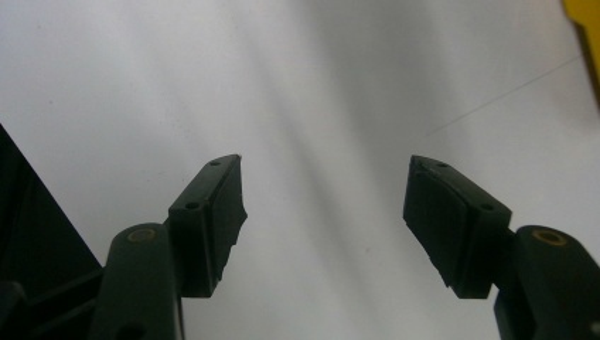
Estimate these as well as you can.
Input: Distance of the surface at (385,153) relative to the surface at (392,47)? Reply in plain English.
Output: Looks like 6.1 centimetres.
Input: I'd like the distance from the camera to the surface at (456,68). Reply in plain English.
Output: Approximately 18.0 centimetres.
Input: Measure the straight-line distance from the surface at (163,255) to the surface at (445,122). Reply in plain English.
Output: Roughly 17.5 centimetres.
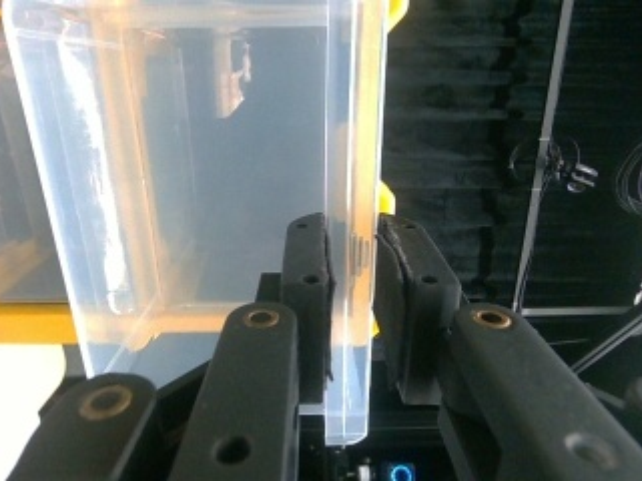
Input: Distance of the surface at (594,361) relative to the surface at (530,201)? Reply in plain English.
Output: Looks like 91.3 centimetres.
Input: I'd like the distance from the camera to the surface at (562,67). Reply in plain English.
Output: Approximately 185.1 centimetres.
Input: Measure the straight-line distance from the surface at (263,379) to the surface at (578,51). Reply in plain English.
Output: Roughly 223.9 centimetres.
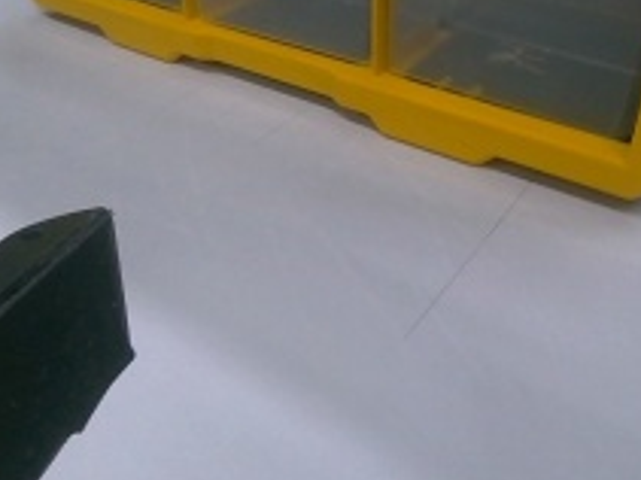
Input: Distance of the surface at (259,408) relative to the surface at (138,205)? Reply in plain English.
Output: Looks like 11.6 centimetres.
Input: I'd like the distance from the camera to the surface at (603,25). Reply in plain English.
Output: Approximately 22.9 centimetres.
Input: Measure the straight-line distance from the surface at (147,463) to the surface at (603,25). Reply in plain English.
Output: Roughly 20.8 centimetres.
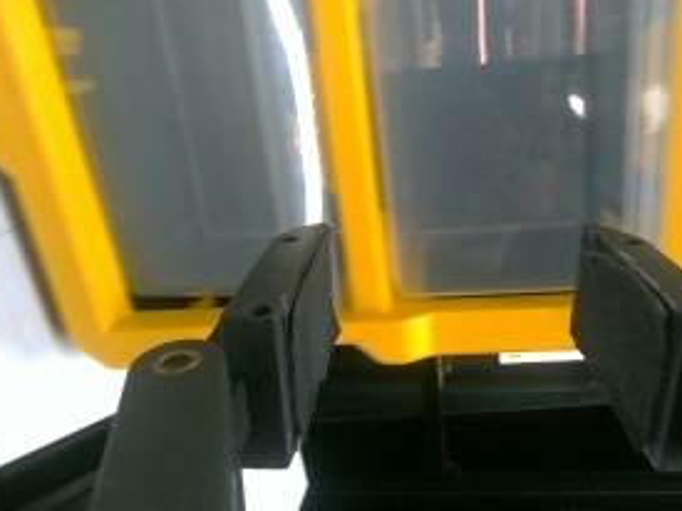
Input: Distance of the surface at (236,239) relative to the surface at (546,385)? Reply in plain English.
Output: Looks like 137.9 centimetres.
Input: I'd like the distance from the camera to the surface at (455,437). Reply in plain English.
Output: Approximately 127.3 centimetres.
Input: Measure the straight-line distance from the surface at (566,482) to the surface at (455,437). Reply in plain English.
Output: Roughly 27.1 centimetres.
